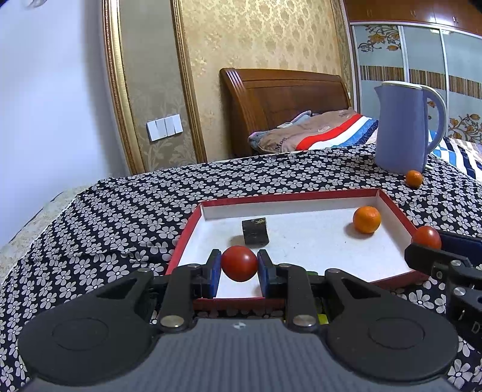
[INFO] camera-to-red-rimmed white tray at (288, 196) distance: 36.2 cm
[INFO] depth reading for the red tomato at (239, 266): 13.4 cm
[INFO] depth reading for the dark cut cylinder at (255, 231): 30.2 cm
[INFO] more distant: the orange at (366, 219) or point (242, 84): point (242, 84)
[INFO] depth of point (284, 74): 147.8 cm
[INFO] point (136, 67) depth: 80.0 cm
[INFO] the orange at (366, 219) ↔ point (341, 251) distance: 6.0 cm
